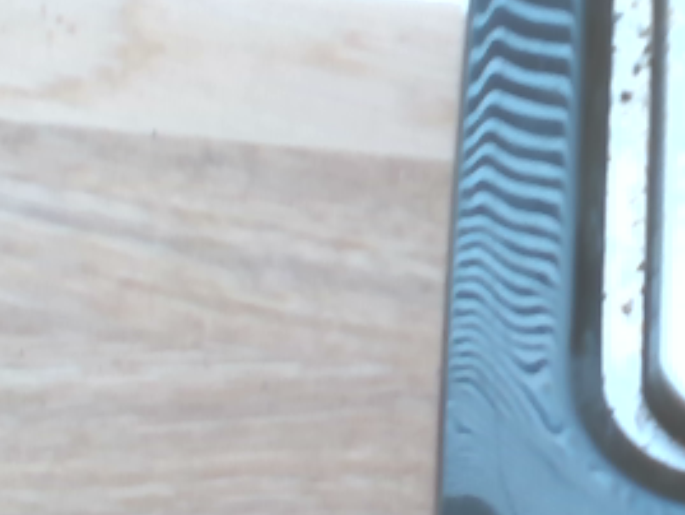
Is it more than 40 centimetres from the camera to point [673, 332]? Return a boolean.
False
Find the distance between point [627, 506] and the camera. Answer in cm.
I'd say 14.9 centimetres.
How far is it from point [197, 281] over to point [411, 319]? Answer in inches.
They're about 1.8 inches apart.
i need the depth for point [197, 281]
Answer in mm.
It's roughly 329 millimetres from the lens.
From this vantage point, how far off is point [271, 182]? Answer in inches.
About 13.3 inches.
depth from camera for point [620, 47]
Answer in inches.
I'd estimate 6.8 inches.
